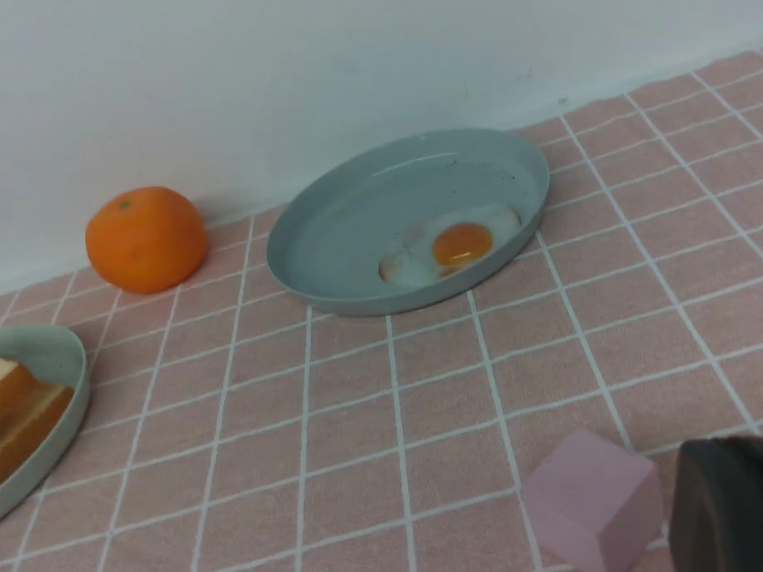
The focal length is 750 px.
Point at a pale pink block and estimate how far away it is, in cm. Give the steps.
Location: (591, 504)
Edges: (535, 469), (654, 538)
Apparent size = sqrt((654 - 535)**2 + (538 - 469)**2) = 138 px
Physical size ~ 5.0 cm
Depth = focal length * physical size / apparent size = 750 * 5.0 / 138 = 27.2 cm
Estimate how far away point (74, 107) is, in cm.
52.8
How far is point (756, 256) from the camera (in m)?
0.375
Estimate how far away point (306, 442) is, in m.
0.369
